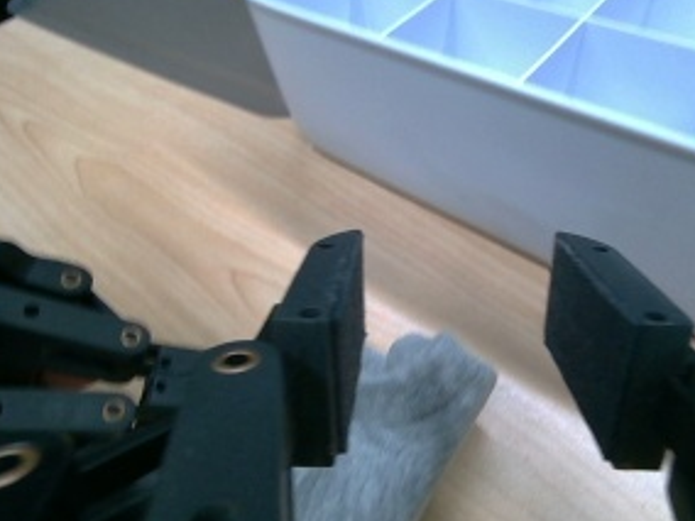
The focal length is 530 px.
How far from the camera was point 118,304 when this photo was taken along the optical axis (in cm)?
22.5

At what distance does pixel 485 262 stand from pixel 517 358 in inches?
1.63

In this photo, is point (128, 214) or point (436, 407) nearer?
point (436, 407)

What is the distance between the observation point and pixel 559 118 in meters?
0.134

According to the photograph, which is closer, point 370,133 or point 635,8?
point 370,133

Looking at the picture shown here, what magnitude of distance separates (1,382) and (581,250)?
0.150m

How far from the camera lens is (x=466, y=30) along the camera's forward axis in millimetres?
233

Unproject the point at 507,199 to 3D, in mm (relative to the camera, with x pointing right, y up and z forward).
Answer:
(55, 21, 177)

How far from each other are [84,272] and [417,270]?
4.35 inches

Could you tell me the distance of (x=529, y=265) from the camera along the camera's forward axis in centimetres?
19.5

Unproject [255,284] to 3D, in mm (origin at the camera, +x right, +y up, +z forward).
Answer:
(-35, -10, 216)

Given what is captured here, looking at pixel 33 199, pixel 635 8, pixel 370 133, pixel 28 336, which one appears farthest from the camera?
pixel 33 199

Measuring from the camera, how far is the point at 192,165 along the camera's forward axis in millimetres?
270

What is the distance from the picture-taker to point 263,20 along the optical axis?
0.203 m

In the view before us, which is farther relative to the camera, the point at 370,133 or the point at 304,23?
the point at 370,133

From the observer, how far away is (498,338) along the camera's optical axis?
180mm

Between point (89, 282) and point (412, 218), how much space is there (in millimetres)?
120

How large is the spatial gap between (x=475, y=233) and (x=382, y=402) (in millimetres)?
83

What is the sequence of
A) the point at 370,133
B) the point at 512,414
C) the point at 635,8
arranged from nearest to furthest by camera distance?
the point at 512,414
the point at 370,133
the point at 635,8

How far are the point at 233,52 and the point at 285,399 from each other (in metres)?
0.303

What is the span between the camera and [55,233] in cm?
25.8

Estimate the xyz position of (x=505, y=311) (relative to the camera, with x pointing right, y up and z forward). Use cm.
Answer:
(5.7, -1.8, 18.6)

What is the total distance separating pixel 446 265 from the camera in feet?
0.666
